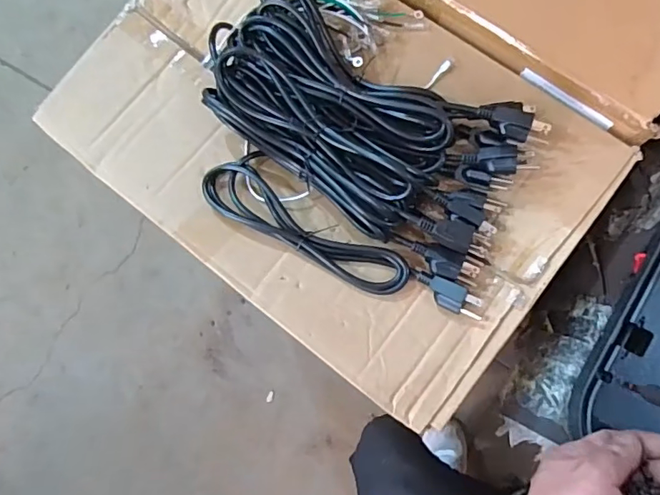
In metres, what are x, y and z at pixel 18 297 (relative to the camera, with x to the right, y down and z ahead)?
(-0.905, 0.146, 1.495)

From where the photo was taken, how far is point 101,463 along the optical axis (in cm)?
144.0

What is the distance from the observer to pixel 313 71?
499mm

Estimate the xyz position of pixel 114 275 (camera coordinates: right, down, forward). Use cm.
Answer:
(-64.1, 8.1, 151.9)

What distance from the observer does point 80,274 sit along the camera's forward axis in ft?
5.004

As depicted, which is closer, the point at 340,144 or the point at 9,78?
the point at 340,144

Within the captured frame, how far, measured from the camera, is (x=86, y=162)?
54.3 centimetres

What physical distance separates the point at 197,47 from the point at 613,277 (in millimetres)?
511

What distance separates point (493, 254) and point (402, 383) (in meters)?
0.153

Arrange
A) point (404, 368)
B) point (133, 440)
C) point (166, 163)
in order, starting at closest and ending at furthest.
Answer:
1. point (404, 368)
2. point (166, 163)
3. point (133, 440)

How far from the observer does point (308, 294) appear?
0.505 meters

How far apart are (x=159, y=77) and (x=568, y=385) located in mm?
541

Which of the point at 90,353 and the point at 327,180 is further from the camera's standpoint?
the point at 90,353

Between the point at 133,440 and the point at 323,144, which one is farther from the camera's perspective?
the point at 133,440

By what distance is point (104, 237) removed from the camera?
1514 mm

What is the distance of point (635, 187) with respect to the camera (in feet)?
1.759

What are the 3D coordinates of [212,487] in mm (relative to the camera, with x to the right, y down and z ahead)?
(-331, 678, 1442)

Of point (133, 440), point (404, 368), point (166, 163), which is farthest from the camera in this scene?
point (133, 440)

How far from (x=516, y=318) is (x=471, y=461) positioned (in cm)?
94.1

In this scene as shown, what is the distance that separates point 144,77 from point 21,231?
122.2cm

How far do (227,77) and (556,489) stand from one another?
455 mm

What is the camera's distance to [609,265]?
0.526 metres

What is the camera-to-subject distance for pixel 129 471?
1436mm
